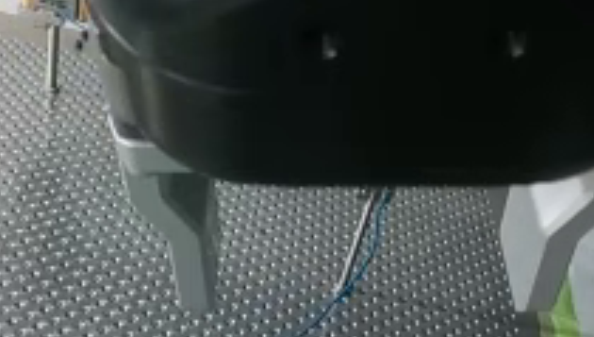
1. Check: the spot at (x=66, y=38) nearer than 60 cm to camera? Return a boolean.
false
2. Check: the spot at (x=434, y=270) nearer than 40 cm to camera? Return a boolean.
false
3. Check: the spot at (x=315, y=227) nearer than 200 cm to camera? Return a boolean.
true
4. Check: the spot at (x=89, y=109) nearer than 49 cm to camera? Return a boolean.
false
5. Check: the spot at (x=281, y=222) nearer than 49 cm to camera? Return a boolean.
false
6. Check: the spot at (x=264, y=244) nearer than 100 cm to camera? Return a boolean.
true
